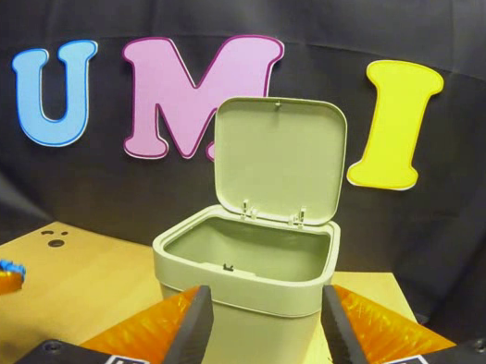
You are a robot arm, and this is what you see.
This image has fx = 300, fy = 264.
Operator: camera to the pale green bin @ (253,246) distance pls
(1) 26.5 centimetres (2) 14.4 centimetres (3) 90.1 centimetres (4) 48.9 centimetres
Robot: (4)
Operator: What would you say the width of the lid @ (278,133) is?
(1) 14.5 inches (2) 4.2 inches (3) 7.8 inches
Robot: (3)
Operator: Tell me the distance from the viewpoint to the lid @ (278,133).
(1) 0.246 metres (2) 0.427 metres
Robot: (2)
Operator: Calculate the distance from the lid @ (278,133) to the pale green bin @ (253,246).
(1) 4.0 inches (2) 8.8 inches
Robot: (2)
